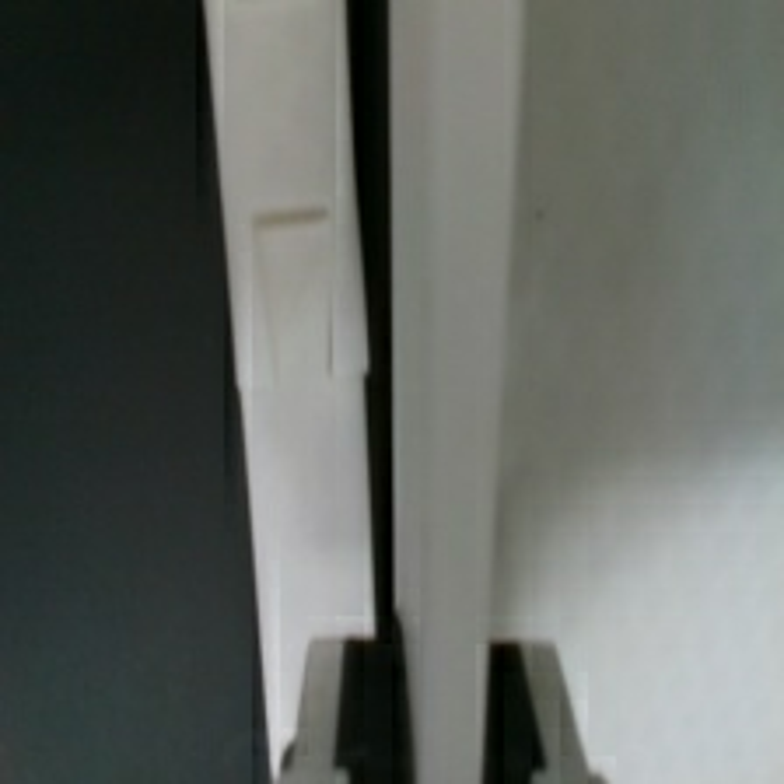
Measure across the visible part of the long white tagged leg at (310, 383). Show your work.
True span ≈ 2.0 cm
Edge pixels: (242, 388), (361, 380)
Span in the image = √((361 − 242)² + (388 − 380)²) = 119 px
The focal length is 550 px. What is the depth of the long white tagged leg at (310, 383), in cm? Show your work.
Depth = focal length × true span / span in the image = 550 × 2.0 / 119 = 9.2 cm
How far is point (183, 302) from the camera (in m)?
0.116
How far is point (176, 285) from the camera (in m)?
0.115
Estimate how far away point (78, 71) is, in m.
0.108
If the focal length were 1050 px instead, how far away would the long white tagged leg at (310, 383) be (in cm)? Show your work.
Depth = focal length × true span / span in the image = 1050 × 2.0 / 119 = 17.6 cm
